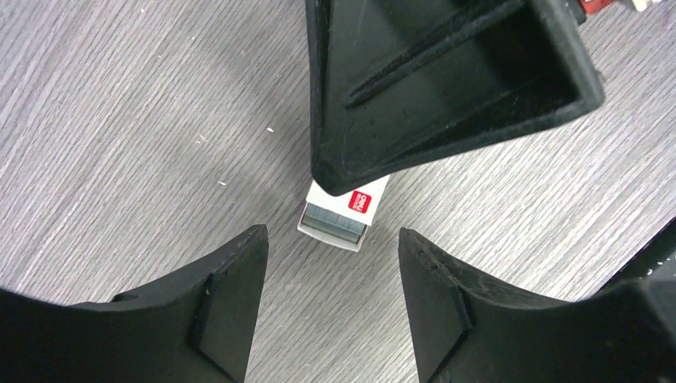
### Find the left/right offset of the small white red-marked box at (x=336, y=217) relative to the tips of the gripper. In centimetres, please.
I'd say 0.3 centimeters to the right.

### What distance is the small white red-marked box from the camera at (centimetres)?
Roughly 15.0 centimeters.

